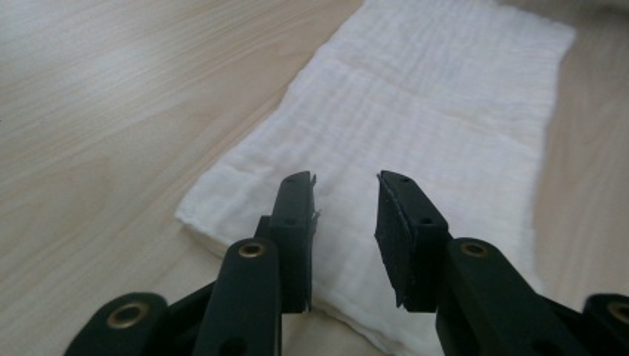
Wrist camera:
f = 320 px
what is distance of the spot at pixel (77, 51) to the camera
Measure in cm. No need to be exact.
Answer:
About 19 cm
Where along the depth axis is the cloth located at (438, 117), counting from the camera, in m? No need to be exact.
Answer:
About 0.19 m
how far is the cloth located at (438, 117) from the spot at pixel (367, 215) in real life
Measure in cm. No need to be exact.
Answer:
About 8 cm
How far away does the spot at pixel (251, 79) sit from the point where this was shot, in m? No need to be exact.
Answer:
About 0.19 m
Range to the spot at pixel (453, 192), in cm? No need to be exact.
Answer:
About 16 cm
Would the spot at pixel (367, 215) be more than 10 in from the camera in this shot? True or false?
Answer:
False
